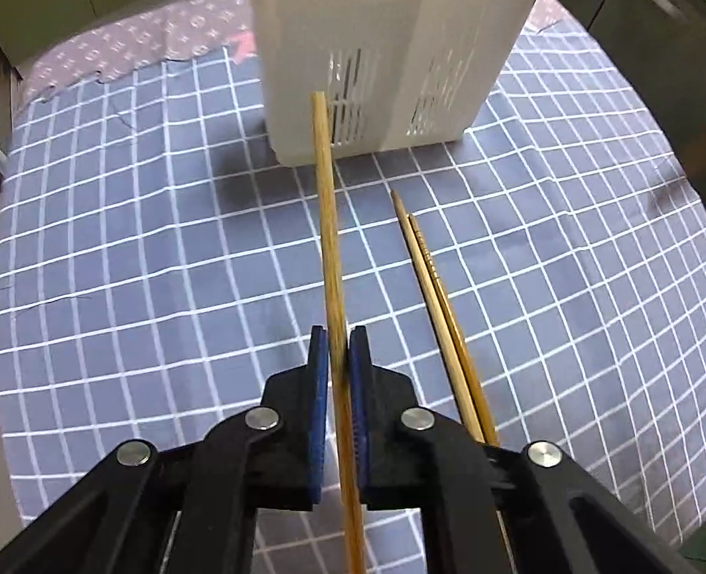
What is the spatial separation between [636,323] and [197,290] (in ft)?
0.971

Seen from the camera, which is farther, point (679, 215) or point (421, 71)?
point (679, 215)

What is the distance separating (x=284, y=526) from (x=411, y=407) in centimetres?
15.1

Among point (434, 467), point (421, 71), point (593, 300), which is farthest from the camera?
point (593, 300)

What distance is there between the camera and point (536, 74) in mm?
307

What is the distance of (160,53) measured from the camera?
275 millimetres

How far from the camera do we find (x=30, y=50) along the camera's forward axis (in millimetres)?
1023

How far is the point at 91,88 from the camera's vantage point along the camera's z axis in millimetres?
259

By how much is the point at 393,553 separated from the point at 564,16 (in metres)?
0.534

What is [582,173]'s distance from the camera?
0.909 feet

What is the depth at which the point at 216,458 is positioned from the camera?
0.223 feet

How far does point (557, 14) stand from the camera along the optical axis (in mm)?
350

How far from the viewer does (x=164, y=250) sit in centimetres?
22.7

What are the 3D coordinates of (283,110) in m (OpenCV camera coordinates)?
(-0.036, -0.091, 0.195)

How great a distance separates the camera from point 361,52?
0.545ft

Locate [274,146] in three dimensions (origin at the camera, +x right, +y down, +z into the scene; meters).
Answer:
(-0.046, -0.082, 0.227)

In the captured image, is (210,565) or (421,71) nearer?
(210,565)

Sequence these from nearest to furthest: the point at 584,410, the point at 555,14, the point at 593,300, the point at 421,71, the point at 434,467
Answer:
the point at 434,467 < the point at 421,71 < the point at 584,410 < the point at 593,300 < the point at 555,14

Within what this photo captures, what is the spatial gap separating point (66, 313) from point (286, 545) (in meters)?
0.187

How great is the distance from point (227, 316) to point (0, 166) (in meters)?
1.203

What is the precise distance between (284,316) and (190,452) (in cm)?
15.1

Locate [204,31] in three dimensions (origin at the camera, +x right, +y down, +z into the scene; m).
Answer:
(-0.129, -0.218, 0.286)

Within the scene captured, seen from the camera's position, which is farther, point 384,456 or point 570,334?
point 570,334
